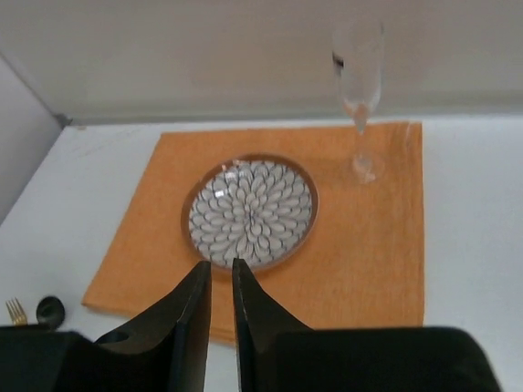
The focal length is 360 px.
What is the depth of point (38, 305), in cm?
55.2
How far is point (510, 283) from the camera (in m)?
0.409
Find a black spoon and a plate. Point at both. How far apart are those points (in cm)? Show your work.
Black spoon: pixel (51, 312), depth: about 54.4 cm
Plate: pixel (252, 210), depth: about 54.5 cm
Difference in the image plane: about 34.2 cm
Depth difference = 54.5 - 54.4 = 0.1 cm
Straight-line distance = sqrt(difference in the image plane^2 + depth difference^2) = sqrt(34.2^2 + 0.1^2) = 34.2 cm
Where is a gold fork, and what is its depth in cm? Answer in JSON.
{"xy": [16, 312], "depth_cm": 58.5}
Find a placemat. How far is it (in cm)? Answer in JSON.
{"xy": [355, 275], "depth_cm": 44.8}
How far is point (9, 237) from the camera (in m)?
0.691
